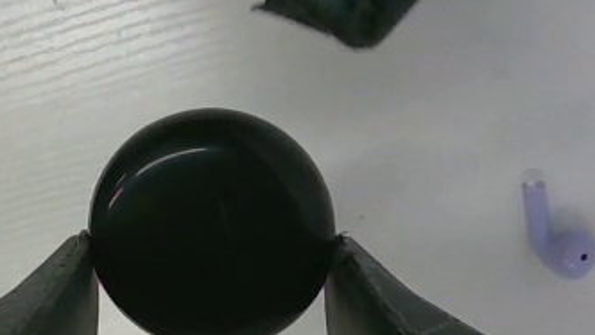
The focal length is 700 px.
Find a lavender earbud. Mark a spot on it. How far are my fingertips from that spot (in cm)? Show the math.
Where the fingertips would meet: pixel (215, 250), depth ≈ 14.9 cm
Lavender earbud: pixel (569, 253), depth ≈ 20.8 cm
Forward = object depth - fingertip depth = 20.8 - 14.9 = 5.9 cm
Right of the fingertips ≈ 10.5 cm
Down from the fingertips ≈ 0.8 cm
Straight-line distance = sqrt(forward^2 + right^2 + down^2) = sqrt(5.9^2 + 10.5^2 + 0.8^2) = 12.1 cm
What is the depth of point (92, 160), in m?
0.235
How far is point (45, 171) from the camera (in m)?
0.238
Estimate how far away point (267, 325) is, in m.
0.136
